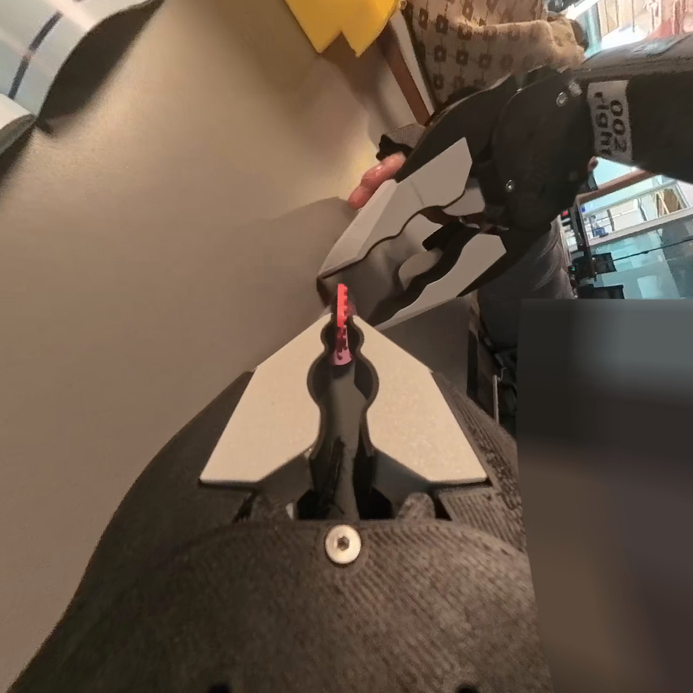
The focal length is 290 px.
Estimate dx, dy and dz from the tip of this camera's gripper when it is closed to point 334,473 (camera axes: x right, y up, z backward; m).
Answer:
(-0.007, -0.085, -0.007)

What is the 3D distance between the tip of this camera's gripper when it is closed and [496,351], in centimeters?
35.7

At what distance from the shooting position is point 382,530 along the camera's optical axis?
5.2 centimetres

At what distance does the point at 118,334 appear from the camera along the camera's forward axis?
99mm

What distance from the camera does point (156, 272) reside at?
0.111 m

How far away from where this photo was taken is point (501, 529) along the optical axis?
5.6 cm

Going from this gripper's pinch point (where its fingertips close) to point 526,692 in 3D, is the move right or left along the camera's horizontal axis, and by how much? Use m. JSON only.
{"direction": "right", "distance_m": 0.023}

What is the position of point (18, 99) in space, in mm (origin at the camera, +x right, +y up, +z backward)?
(-99, 75, -88)

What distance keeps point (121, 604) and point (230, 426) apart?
37mm

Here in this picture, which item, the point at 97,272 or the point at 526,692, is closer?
the point at 526,692

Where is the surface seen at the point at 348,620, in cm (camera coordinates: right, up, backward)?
(0.0, -4.0, -4.2)

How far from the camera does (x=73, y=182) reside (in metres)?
0.097

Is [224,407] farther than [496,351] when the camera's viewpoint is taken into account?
No

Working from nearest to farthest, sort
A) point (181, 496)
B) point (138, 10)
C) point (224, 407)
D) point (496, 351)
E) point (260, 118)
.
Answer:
point (181, 496)
point (224, 407)
point (138, 10)
point (260, 118)
point (496, 351)

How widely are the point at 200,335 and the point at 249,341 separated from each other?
22 mm

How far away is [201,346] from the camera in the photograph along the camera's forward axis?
11.9cm

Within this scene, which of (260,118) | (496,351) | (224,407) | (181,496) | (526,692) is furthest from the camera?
(496,351)

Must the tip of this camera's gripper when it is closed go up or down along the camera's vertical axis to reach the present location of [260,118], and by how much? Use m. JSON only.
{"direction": "up", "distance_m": 0.114}

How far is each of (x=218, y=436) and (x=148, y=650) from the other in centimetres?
3.9

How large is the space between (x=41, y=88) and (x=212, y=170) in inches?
2.24

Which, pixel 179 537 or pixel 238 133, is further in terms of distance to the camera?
pixel 238 133

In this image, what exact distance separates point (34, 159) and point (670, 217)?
6.900 metres

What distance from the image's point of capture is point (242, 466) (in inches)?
2.63

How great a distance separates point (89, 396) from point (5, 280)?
1.51 inches

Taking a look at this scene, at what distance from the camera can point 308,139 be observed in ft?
0.636

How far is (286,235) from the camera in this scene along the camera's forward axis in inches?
6.46

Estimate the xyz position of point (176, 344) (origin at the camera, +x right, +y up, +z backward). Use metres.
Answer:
(-0.065, 0.001, -0.112)
